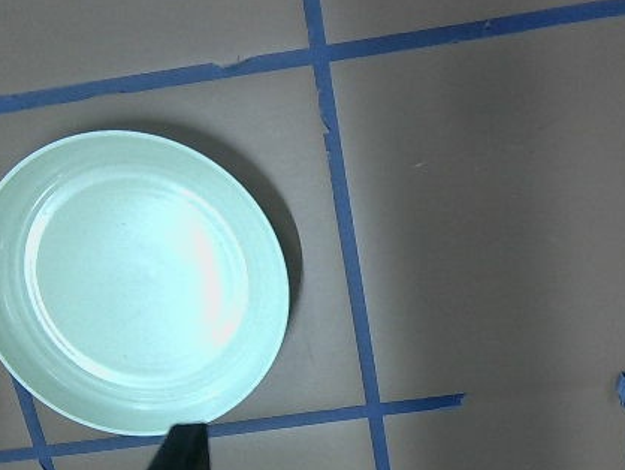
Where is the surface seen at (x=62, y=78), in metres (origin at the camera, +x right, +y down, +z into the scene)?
(-0.150, -0.094, 0.439)

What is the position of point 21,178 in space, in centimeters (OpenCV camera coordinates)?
(-17.3, -3.3, 43.4)

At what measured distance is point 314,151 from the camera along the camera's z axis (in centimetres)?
43.5

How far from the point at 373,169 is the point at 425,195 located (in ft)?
0.119

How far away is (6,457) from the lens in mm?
510

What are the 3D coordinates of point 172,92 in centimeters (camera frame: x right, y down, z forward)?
(-8.4, -8.6, 43.5)

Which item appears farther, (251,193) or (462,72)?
(251,193)

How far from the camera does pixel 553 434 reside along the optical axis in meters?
0.468

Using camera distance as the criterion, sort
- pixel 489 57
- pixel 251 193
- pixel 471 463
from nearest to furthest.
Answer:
pixel 489 57 → pixel 251 193 → pixel 471 463

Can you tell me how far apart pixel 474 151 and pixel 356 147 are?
2.86 inches

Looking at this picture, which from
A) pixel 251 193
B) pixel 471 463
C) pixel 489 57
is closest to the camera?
pixel 489 57

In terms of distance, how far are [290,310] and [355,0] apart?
0.196 metres

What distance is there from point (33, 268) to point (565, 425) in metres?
0.369

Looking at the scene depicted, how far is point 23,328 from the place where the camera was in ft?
1.528

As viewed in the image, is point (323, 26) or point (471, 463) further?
point (471, 463)

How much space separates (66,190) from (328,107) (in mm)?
169

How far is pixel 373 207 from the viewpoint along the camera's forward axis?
44.0 centimetres

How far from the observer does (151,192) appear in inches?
17.39

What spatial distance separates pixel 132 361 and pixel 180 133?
15.4cm

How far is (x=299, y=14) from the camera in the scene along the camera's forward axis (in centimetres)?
41.7

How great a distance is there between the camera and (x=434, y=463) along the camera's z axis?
1.580 feet

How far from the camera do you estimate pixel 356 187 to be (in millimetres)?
438

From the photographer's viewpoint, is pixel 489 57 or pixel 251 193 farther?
pixel 251 193
